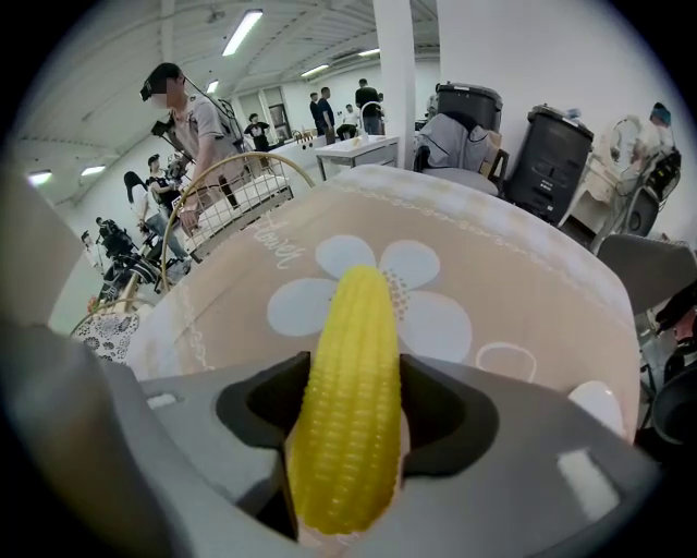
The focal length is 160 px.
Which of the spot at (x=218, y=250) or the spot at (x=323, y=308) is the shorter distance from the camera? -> the spot at (x=323, y=308)
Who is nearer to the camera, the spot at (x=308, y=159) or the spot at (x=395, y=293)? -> the spot at (x=395, y=293)
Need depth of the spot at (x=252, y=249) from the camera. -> ~21.1 cm
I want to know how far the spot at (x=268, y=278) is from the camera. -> ~17.3 cm
